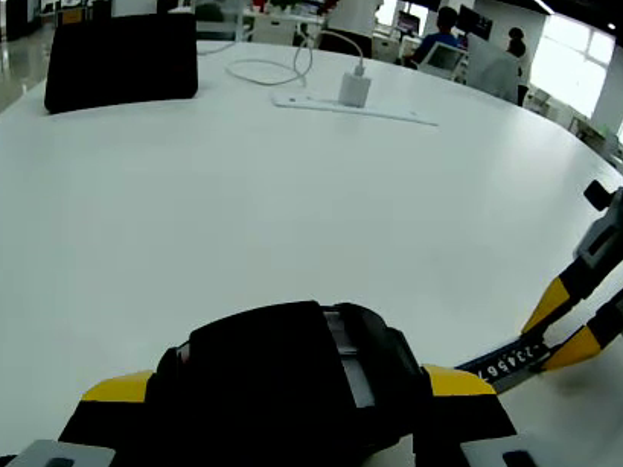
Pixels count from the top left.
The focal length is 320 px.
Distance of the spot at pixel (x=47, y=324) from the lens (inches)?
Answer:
5.2 in
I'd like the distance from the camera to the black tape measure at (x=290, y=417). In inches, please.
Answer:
2.3 in
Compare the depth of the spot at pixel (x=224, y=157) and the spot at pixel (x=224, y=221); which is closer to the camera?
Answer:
The spot at pixel (x=224, y=221)
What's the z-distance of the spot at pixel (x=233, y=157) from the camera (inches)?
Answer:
11.9 in
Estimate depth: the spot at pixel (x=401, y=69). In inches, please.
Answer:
39.4 in
